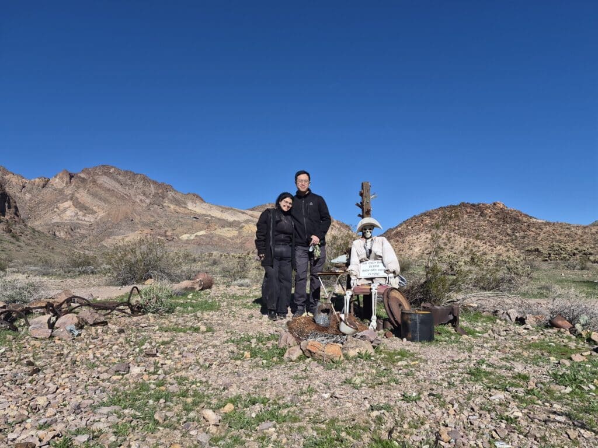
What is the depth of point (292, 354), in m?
2.900
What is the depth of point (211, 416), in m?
1.855
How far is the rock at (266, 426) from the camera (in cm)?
180.0
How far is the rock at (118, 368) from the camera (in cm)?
262.0
